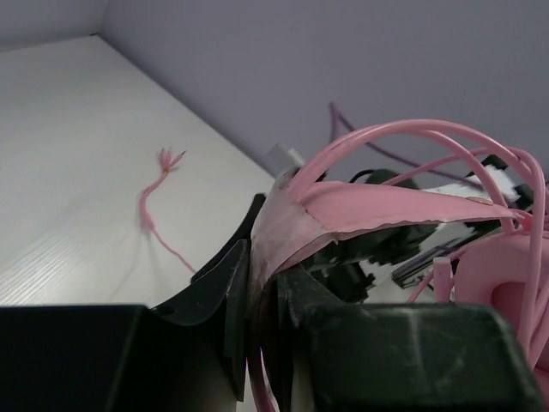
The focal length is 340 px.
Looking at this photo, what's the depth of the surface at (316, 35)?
716 mm.
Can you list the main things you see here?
Dark gripper fingers, pink flexible pieces, a white surface, a plain wall
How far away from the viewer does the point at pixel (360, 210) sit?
132 mm.
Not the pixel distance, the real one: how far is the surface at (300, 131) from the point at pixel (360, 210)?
737 mm.
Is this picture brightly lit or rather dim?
It is rather dim, with the dark parts in the foreground showing little detail.
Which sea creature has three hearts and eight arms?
An octopus has three hearts and eight arms.
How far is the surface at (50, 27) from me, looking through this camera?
681 mm.
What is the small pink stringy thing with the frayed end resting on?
It is lying on the white surface.
